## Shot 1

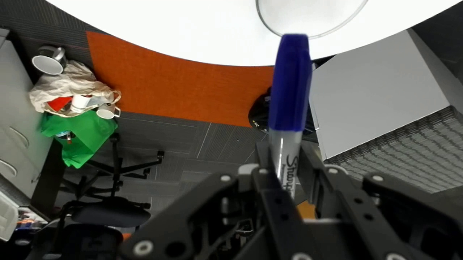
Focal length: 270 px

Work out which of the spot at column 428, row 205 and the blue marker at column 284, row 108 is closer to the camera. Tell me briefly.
The spot at column 428, row 205, it seems.
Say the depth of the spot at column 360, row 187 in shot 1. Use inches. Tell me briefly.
I'd say 4.4 inches.
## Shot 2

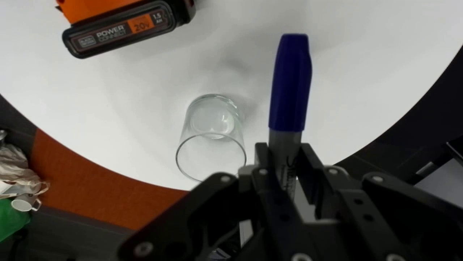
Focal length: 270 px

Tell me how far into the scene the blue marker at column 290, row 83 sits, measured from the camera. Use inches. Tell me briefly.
It's 5.2 inches away.
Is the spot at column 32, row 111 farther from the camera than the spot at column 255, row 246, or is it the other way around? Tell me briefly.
the spot at column 32, row 111
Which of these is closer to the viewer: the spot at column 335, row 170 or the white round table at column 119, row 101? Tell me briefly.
The spot at column 335, row 170 is closer to the camera.
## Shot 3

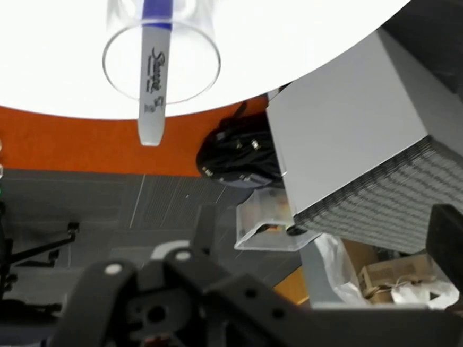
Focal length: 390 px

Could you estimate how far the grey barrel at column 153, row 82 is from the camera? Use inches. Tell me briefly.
I'd say 10.1 inches.
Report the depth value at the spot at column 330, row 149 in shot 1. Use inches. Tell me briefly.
Around 45.8 inches.
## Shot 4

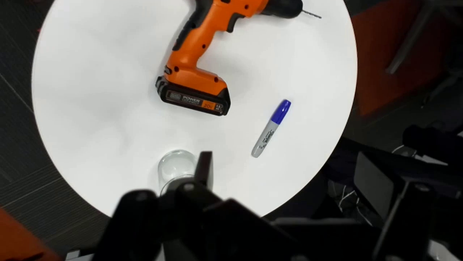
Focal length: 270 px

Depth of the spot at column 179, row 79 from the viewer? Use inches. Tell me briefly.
Maybe 15.3 inches.
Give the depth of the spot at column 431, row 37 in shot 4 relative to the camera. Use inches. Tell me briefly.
59.1 inches or so.
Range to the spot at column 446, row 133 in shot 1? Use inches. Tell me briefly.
Estimated at 36.3 inches.
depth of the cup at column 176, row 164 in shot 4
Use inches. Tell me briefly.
19.1 inches from the camera.
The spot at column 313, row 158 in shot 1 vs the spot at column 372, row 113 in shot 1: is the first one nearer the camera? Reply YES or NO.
YES.
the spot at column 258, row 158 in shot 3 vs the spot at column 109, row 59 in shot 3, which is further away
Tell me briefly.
That would be the spot at column 258, row 158 in shot 3.
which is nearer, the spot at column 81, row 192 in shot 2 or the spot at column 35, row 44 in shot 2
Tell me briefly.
I'd say the spot at column 35, row 44 in shot 2.
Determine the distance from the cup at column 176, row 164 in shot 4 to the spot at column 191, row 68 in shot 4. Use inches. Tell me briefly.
They're about 7.2 inches apart.
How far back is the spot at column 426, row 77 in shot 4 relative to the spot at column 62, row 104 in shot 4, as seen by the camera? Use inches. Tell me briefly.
47.6 inches more distance.
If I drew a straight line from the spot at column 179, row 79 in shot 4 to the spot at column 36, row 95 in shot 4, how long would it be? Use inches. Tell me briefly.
Around 8.5 inches, point to point.
